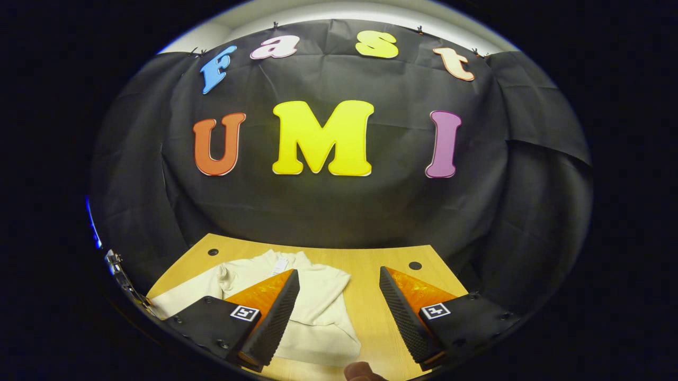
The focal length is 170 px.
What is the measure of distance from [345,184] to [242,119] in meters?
0.53

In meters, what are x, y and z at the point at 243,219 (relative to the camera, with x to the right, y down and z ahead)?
(-0.444, 0.124, 0.679)

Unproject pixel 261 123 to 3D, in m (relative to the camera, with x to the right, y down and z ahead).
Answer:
(-0.304, -0.320, 0.551)

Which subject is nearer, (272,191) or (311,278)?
(311,278)

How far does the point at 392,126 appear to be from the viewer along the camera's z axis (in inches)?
21.74

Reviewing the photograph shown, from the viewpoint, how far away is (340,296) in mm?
439

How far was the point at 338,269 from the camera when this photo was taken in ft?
1.86

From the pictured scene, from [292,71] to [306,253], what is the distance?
2.876 feet

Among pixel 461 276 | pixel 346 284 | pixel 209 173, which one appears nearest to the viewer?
pixel 346 284

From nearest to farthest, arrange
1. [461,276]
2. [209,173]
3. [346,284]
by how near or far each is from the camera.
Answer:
[346,284], [209,173], [461,276]

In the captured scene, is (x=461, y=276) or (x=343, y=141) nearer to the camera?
(x=343, y=141)

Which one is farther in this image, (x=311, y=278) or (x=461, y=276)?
(x=461, y=276)

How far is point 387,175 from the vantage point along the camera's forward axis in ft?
2.01

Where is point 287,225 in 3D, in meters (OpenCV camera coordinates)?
(-0.223, 0.147, 0.692)

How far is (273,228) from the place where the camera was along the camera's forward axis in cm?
69.7

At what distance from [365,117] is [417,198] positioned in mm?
418

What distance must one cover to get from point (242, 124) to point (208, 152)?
22.6 cm

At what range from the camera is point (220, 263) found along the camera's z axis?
514mm

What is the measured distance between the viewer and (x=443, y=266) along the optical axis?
56.1 cm

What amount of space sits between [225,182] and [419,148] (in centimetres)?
82.3

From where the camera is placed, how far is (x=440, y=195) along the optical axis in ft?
2.12

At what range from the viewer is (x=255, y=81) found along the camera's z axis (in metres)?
0.49

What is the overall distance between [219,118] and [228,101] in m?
0.09
